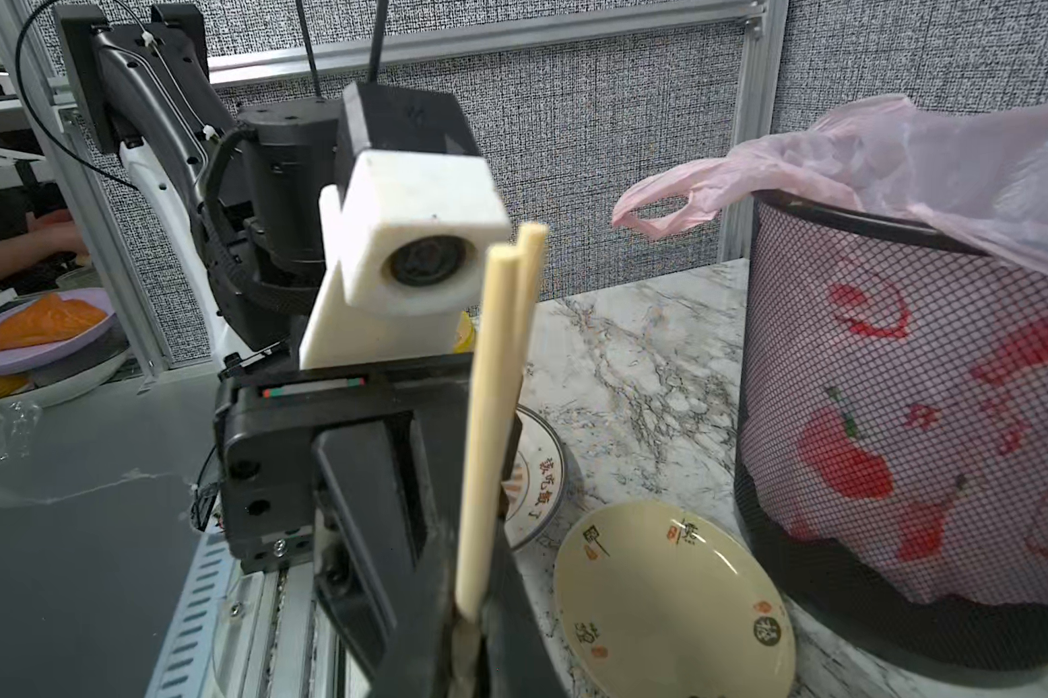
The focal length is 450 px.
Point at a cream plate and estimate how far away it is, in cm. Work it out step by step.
Pixel: (675, 620)
Endpoints: (557, 605), (783, 605)
Size in pixels = 783 − 557 = 226 px
True size ≈ 15.3 cm
Depth = focal length × true size ÷ size in pixels = 450 × 15.3 ÷ 226 = 30.5 cm
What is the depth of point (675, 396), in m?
0.537
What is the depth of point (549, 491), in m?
0.416
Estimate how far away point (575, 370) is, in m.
0.604
